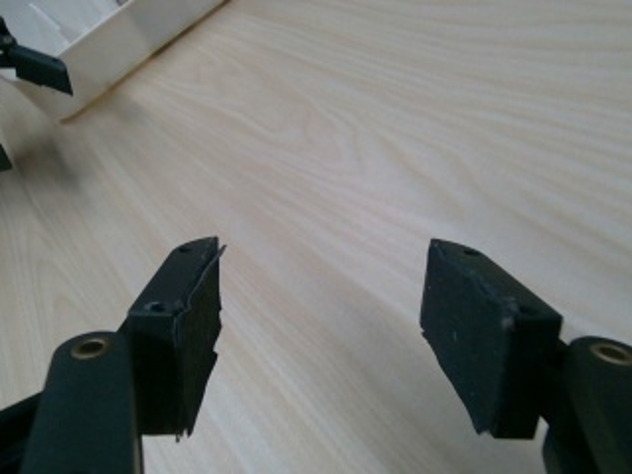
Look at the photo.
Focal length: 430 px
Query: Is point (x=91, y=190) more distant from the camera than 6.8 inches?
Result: Yes.
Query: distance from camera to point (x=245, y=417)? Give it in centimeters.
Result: 16.5 centimeters.
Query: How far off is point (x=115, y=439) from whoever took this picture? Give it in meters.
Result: 0.048 meters.
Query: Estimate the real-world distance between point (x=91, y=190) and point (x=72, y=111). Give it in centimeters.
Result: 11.7 centimeters.
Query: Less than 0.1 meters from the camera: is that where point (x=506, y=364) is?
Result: Yes.
